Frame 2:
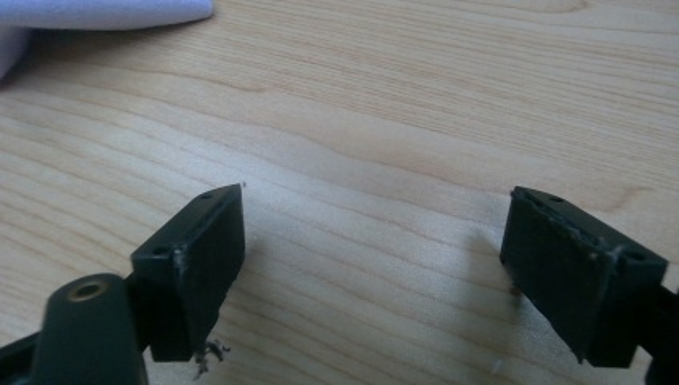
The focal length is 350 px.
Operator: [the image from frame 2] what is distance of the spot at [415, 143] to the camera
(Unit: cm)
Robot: Approximately 12.3 centimeters.
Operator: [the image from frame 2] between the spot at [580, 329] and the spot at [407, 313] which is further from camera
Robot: The spot at [407, 313] is further.
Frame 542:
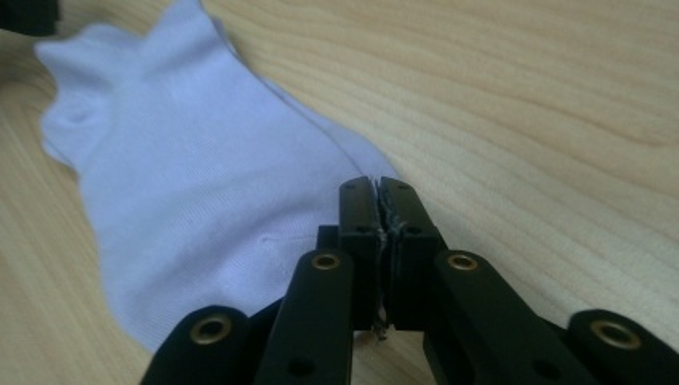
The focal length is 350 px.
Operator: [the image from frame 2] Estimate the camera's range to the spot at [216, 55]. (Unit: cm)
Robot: 14.5 centimeters or so.
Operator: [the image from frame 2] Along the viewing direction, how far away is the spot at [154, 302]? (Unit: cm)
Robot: Close to 6.1 centimeters.
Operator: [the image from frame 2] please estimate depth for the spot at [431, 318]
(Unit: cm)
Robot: The depth is 9.5 centimeters.
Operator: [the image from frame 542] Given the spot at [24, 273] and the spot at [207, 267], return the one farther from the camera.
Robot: That's the spot at [24, 273].
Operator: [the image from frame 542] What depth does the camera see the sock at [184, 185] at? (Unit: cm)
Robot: Roughly 13.1 centimeters from the viewpoint.
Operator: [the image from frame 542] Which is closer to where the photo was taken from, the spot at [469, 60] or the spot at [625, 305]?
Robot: It's the spot at [625, 305].
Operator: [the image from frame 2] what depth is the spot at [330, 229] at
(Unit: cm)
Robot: It's roughly 10.8 centimeters from the lens.
